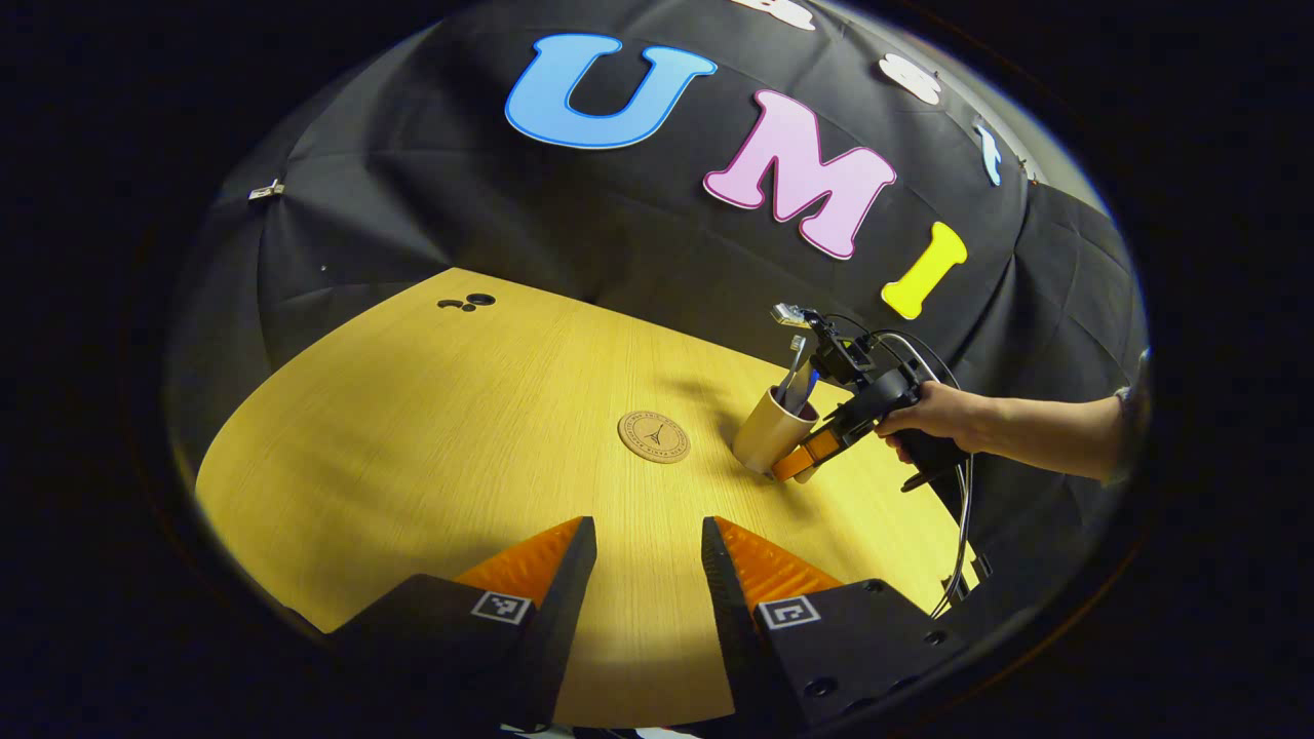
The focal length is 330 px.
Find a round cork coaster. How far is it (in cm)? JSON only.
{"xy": [654, 437], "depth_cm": 39.4}
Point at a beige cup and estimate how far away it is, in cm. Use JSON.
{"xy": [773, 429], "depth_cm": 38.0}
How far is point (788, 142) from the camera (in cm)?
40.8
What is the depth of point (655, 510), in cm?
29.9
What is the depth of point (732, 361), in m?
0.710
